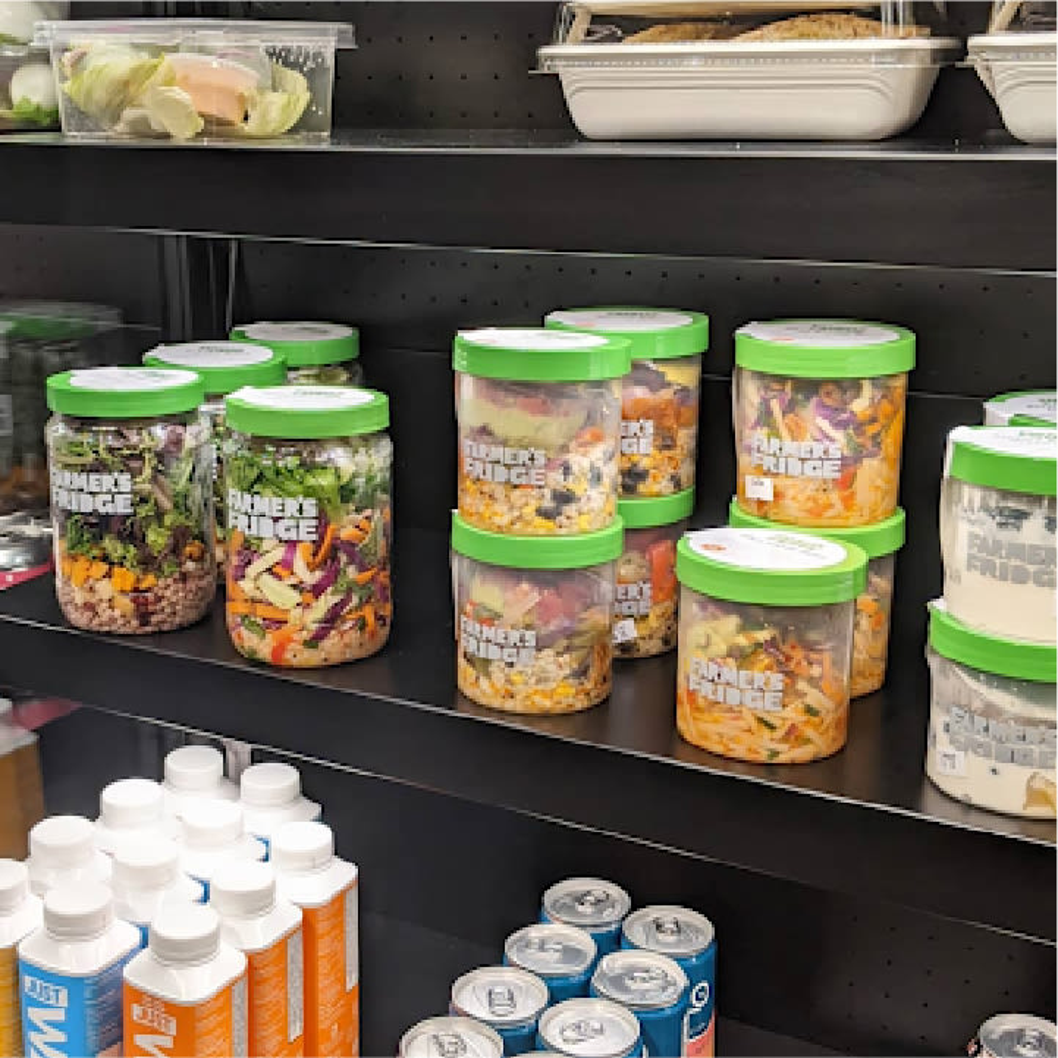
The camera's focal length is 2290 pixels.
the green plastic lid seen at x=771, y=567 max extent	0.10 m
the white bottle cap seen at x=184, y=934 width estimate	0.03 m
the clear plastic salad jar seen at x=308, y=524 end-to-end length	0.16 m
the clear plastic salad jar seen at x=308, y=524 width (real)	0.09 m
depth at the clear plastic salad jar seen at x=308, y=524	1.29 m
